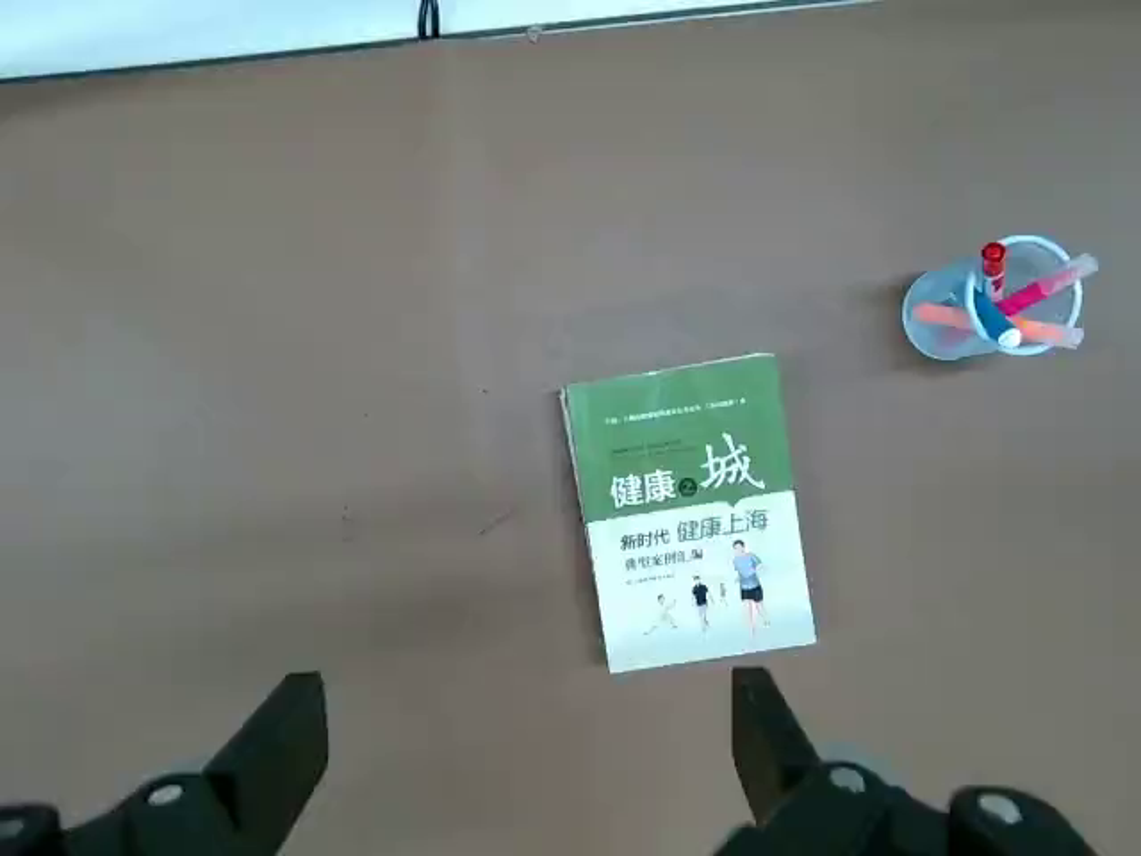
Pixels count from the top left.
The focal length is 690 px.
Question: Determine the physical width of the book at 680,450. Give it in centimetres.
Answer: Something like 17.2 cm.

Question: What distance separates the book at 680,450 from the camera, in centimetres?
Answer: 56.0 cm.

